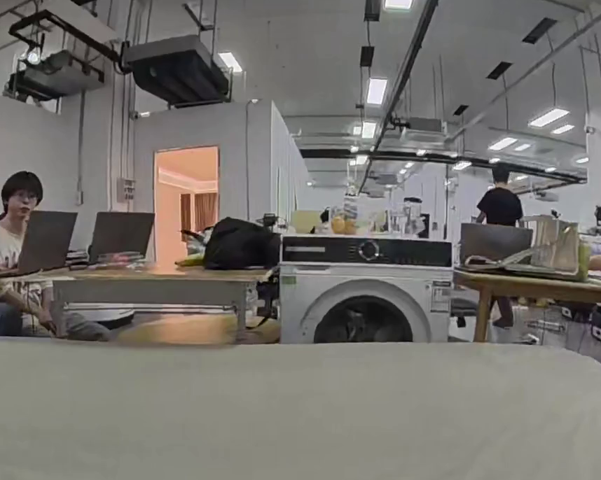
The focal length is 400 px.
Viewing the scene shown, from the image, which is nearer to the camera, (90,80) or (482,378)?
(482,378)

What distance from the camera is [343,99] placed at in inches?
317.72

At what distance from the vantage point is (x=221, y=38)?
284.89 inches

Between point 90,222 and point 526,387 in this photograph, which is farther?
point 90,222

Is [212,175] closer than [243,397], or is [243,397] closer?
[243,397]

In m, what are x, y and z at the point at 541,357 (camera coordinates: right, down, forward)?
(0.619, 0.260, 0.865)

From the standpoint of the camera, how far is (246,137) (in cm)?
629.5

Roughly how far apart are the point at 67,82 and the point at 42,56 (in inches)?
26.60

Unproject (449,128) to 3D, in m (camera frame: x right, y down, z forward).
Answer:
(3.196, -2.600, 8.376)

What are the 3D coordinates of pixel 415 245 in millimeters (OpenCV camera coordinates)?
(380, 9, 1301)

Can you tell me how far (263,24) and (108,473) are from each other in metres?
8.12

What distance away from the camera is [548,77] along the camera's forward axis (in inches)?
248.64

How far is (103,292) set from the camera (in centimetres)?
126.1

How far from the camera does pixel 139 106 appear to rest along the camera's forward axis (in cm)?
644.7

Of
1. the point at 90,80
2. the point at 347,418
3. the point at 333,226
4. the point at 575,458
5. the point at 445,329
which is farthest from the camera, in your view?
the point at 90,80

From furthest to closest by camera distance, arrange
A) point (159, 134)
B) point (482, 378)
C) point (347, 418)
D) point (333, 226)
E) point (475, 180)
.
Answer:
point (475, 180) → point (159, 134) → point (333, 226) → point (482, 378) → point (347, 418)

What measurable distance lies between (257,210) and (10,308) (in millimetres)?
5000

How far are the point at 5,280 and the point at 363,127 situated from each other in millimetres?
7749

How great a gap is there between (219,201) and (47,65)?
11.094ft

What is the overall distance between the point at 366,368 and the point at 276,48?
7.90m

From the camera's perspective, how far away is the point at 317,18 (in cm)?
701.3

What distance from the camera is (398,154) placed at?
316.12 inches

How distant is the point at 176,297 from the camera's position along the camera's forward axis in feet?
4.11
